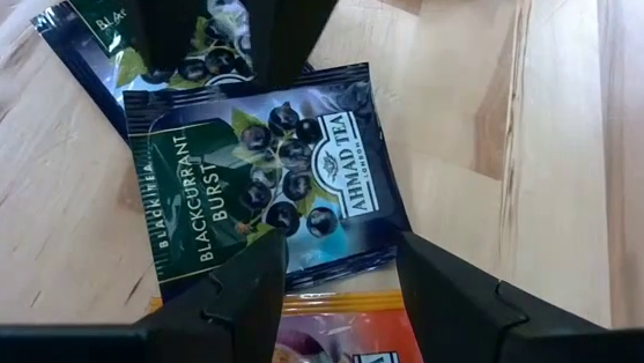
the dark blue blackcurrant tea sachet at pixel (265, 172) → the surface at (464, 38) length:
9.7 cm
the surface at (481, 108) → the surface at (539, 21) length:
5.8 cm
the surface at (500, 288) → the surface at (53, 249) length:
10.3 cm
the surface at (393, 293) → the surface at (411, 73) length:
7.7 cm
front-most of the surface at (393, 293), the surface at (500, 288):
the surface at (500, 288)
